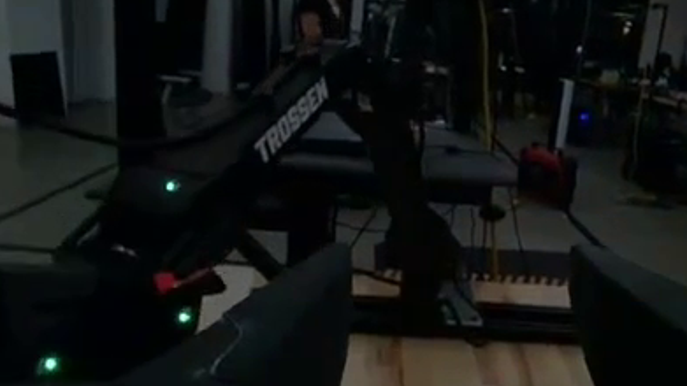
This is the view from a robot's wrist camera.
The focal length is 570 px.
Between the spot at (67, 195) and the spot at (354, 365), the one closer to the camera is the spot at (354, 365).
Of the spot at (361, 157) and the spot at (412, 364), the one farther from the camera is the spot at (361, 157).
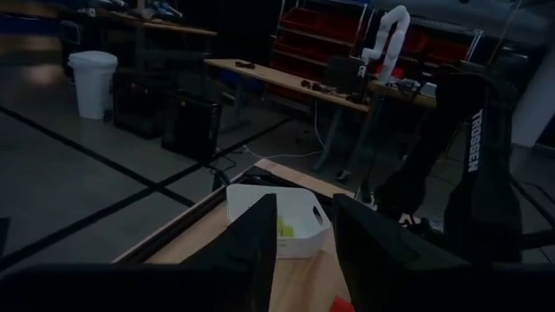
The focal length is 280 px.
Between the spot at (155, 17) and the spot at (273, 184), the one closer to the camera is the spot at (273, 184).
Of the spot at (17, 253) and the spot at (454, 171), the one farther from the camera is the spot at (454, 171).
